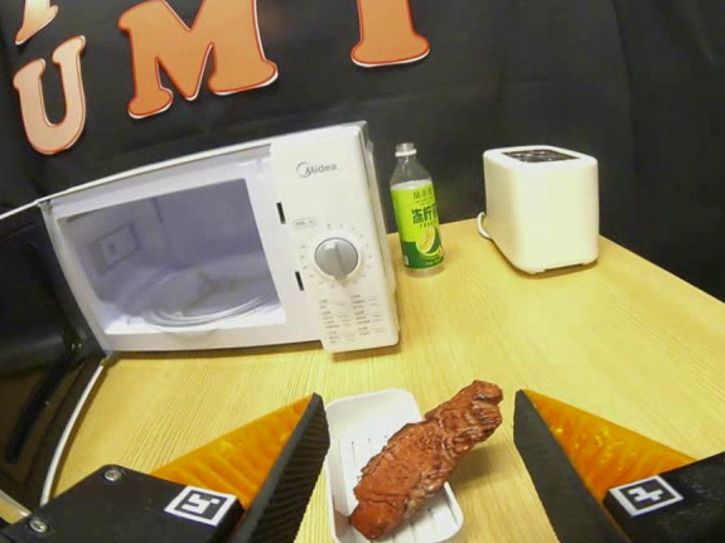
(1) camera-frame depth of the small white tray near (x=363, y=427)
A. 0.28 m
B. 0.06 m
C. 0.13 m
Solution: A. 0.28 m
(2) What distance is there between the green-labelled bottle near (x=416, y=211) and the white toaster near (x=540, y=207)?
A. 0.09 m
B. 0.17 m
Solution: B. 0.17 m
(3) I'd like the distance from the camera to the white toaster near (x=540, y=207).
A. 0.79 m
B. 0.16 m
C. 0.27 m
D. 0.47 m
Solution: D. 0.47 m
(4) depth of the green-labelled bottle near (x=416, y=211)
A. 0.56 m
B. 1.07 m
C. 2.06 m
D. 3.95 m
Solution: A. 0.56 m
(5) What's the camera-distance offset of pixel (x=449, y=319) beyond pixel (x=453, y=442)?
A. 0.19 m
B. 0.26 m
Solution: B. 0.26 m
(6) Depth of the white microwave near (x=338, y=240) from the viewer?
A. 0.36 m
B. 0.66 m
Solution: A. 0.36 m
